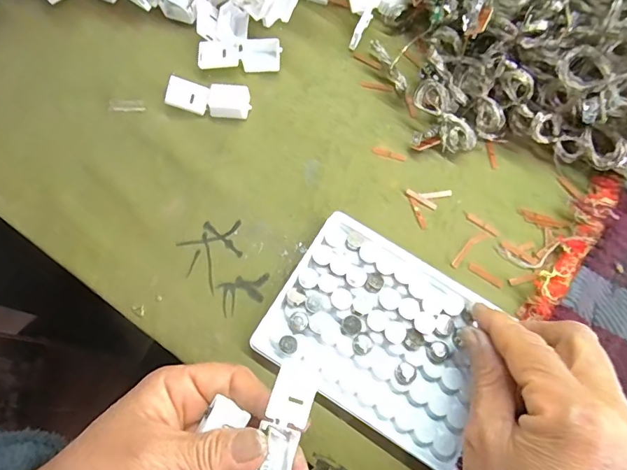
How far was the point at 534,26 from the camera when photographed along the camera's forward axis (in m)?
0.260

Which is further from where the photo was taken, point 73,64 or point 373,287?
point 73,64

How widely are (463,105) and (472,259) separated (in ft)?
0.326

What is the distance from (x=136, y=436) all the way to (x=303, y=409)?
0.258 feet

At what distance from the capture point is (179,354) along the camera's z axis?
0.260 metres

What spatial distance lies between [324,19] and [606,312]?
0.262 metres

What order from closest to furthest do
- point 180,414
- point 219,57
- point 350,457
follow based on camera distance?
point 180,414 → point 350,457 → point 219,57

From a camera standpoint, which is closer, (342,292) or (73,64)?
(342,292)

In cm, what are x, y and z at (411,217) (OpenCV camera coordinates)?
(6.2, -1.1, 29.8)

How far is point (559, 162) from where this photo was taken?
0.313 meters

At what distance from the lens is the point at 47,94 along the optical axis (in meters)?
0.300

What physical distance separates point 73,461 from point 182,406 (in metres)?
0.054

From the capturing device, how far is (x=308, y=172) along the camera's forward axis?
29.9 cm

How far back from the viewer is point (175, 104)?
297 mm

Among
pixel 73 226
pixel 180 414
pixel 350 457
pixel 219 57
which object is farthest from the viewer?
pixel 219 57

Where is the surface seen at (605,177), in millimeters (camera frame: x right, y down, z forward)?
(186, -37, 312)

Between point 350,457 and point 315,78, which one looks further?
point 315,78

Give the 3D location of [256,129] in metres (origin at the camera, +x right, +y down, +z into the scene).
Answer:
(-0.038, -0.070, 0.306)

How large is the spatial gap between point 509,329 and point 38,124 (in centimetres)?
30.4

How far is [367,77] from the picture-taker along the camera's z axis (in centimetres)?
32.6

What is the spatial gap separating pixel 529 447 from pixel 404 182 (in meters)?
0.166

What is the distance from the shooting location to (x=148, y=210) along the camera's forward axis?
0.937 feet

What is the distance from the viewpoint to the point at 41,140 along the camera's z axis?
0.287m
